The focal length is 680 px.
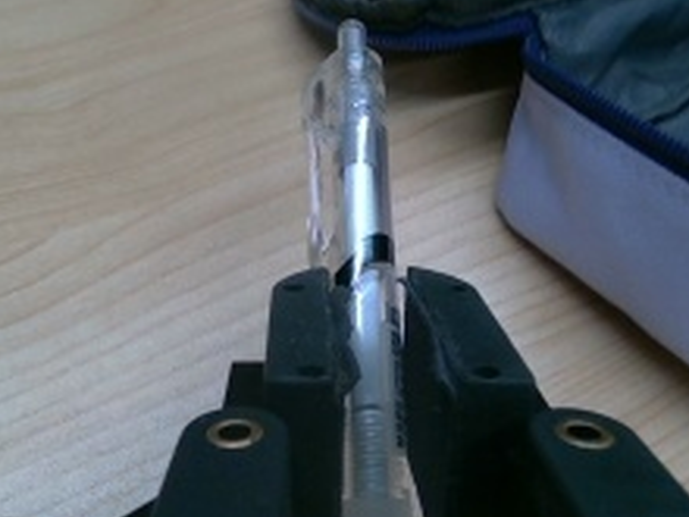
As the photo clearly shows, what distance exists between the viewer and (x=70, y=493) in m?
0.128

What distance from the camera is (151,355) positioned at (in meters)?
0.149

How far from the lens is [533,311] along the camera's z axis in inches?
6.58

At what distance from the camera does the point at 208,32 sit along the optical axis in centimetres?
22.8

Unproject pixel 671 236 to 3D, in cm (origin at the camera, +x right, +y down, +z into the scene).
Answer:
(6.5, -0.4, 14.0)

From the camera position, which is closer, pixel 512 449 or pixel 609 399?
pixel 512 449

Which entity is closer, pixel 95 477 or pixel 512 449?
pixel 512 449

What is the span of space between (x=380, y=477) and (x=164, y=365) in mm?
75

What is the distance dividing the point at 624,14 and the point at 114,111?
0.150m

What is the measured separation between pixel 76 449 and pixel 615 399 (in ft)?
0.383

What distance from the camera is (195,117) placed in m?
0.200

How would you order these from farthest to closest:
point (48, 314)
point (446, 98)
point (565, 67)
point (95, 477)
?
point (446, 98), point (565, 67), point (48, 314), point (95, 477)

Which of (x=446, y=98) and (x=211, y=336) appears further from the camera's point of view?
(x=446, y=98)

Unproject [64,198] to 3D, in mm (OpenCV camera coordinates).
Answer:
(-74, -16, 175)

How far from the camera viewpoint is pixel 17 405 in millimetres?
138

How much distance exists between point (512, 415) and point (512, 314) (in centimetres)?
9.4

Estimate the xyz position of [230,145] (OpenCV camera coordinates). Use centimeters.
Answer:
(-3.3, -3.2, 19.4)

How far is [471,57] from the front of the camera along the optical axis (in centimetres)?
23.2

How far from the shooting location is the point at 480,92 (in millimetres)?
220

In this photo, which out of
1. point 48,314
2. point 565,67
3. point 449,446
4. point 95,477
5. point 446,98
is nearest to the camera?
point 449,446

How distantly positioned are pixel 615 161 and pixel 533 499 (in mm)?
96

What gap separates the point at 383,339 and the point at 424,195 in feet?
0.316

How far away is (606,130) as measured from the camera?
150 millimetres
